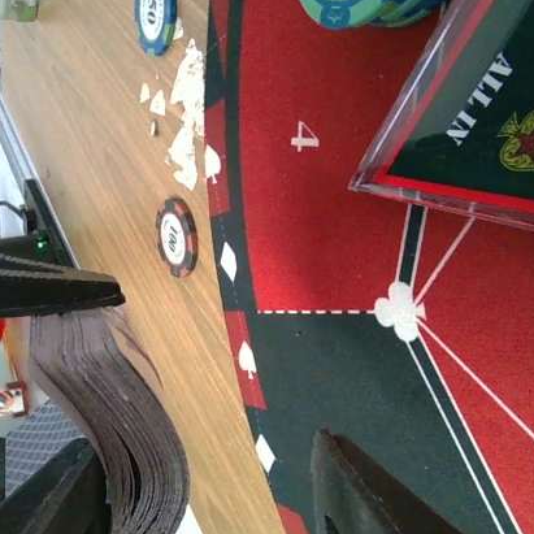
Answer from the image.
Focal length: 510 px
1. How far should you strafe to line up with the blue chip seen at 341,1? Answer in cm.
right 3.0 centimetres
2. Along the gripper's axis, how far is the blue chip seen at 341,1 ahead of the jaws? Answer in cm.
6.3 centimetres
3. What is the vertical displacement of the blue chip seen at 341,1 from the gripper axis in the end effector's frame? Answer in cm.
up 8.0 centimetres
